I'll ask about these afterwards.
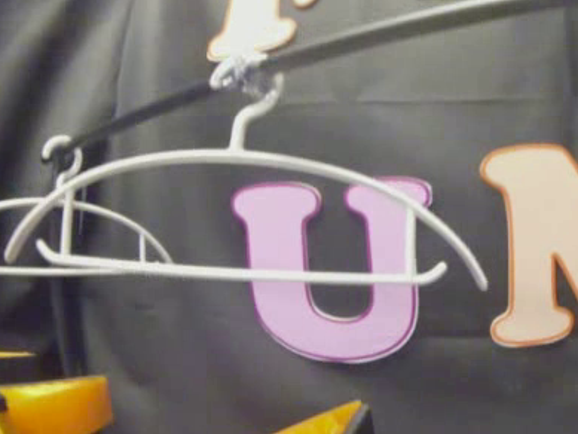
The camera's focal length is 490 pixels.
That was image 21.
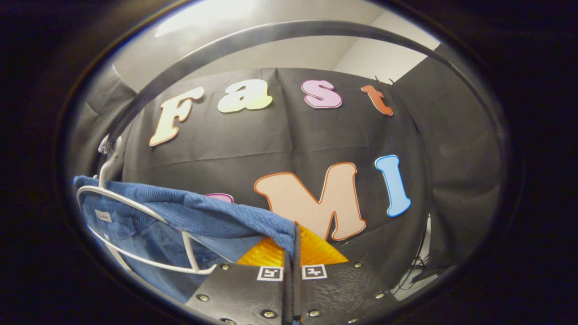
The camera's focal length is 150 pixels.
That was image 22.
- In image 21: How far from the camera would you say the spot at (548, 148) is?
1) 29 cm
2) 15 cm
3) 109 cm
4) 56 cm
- 4
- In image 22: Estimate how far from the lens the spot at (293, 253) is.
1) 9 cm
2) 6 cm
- 1
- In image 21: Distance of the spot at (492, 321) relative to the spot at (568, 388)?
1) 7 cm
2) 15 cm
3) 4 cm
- 2
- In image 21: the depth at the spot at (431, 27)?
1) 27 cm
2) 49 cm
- 1
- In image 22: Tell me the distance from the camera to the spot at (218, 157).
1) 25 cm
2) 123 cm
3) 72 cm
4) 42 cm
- 4
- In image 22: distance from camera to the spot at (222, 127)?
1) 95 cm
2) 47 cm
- 2
